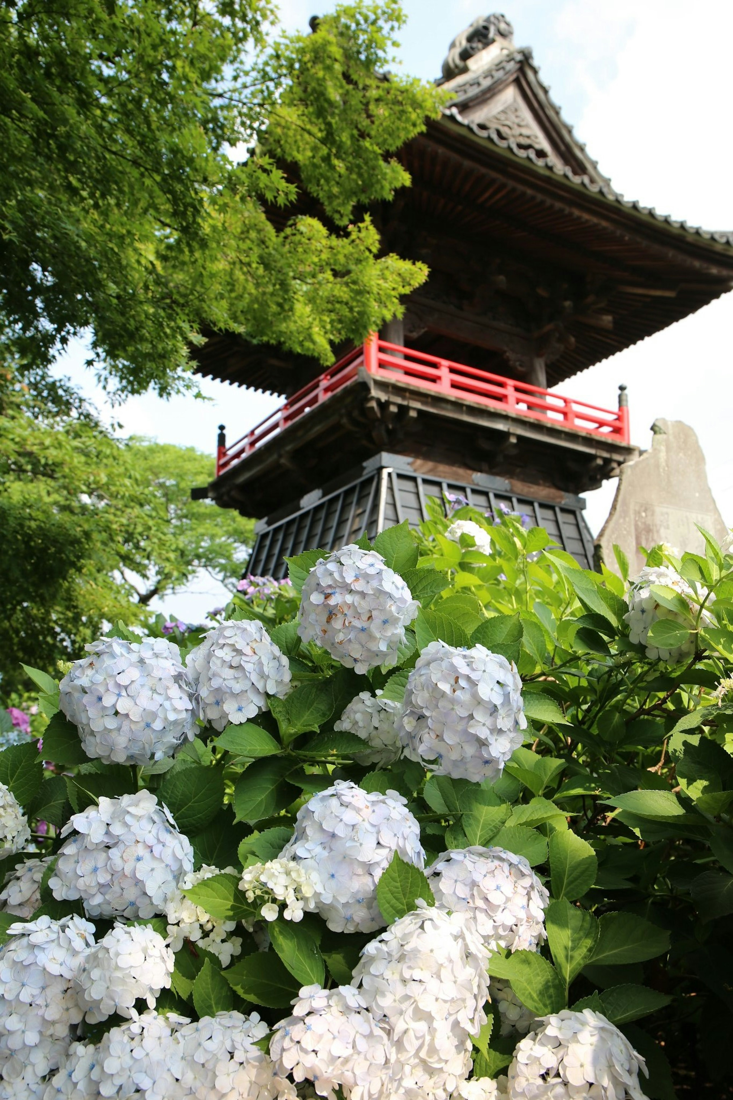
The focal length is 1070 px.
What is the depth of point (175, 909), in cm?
111.7
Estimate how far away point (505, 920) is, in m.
1.097
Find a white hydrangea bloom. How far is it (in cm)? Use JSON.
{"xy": [352, 850], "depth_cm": 107.0}
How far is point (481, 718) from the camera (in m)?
1.136
